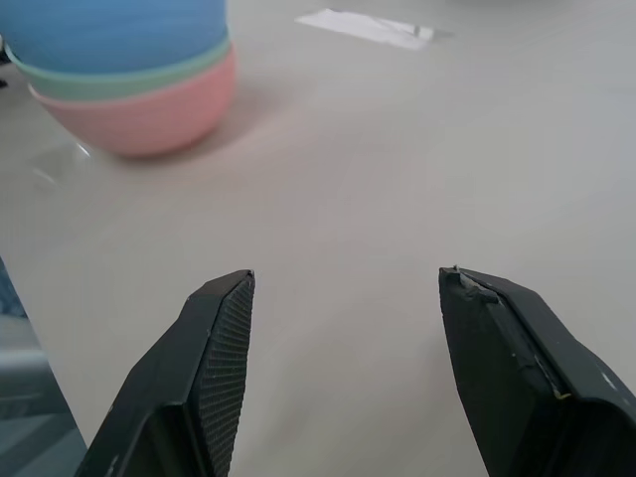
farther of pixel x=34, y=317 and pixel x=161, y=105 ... pixel x=161, y=105
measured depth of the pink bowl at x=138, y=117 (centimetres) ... 23.3
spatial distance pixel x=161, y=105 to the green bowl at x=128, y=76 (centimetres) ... 2.3
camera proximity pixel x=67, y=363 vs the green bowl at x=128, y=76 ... pixel x=67, y=363
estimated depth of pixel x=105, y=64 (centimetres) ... 21.1
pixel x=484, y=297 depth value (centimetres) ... 7.5
